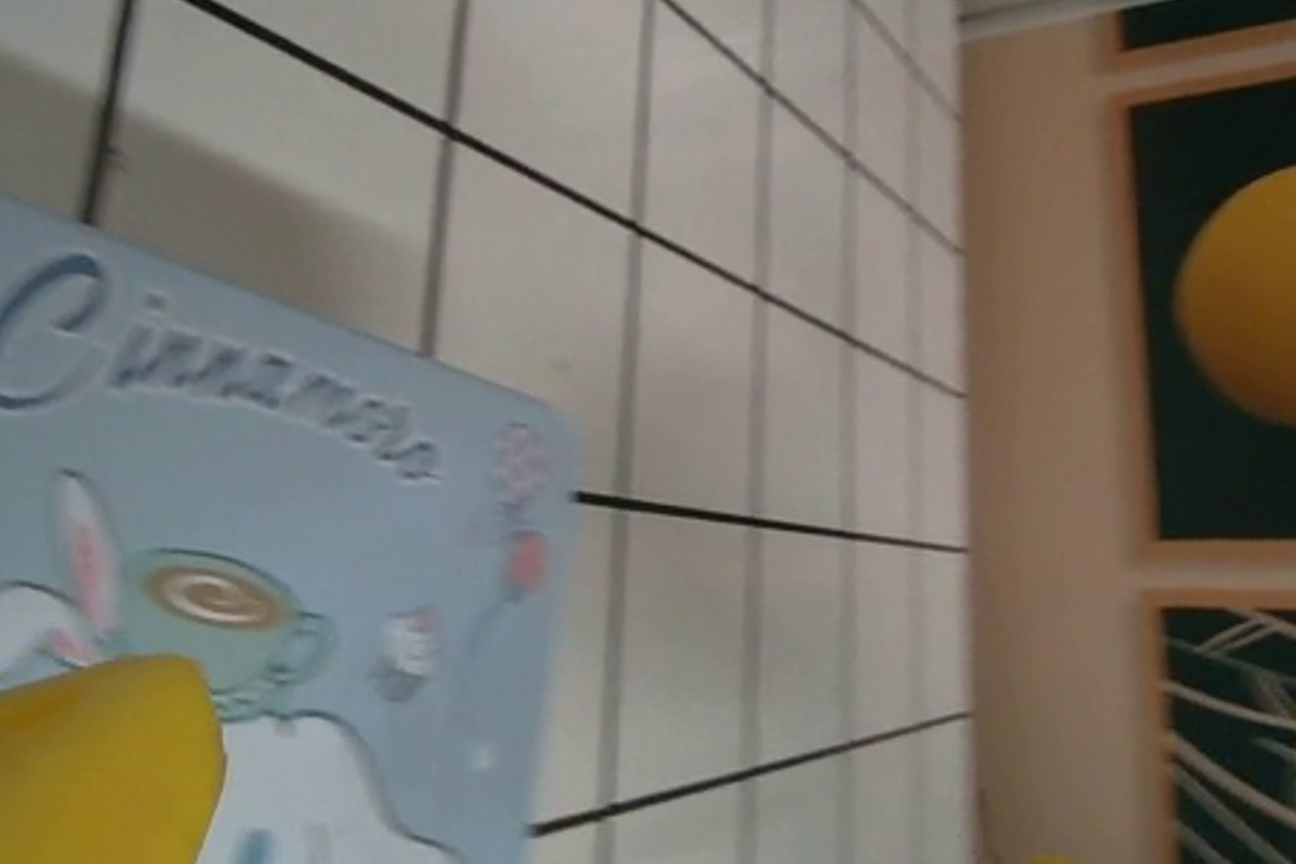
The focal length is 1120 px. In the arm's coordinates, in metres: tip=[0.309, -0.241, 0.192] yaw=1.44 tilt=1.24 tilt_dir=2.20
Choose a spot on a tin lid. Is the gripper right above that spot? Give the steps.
Tin lid: at (134, 552)
Where the gripper would land: (3, 665)
Error right in the picture ≈ 0.014 m
Error up in the picture ≈ 0.014 m
Picture right, in the arm's axes = (cos(yaw), sin(yaw)) = (cos(1.44), sin(1.44)) = (0.130, 0.991)
Picture up, in the arm's axes = (-sin(yaw), cos(yaw)) = (-0.991, 0.130)
Move = error right × picture right + error up × picture up = 0.014 × (0.130, 0.991) + 0.014 × (-0.991, 0.130) = (-0.012, 0.016) m
New position = tip + move = (0.309, -0.241) + (-0.012, 0.016) = (0.297, -0.225) m
Length of the move = √((-0.012)² + 0.016²) = 0.02000 m
Lined up (within 0.02 m)? 0.02000 ≥ 0.02, so no
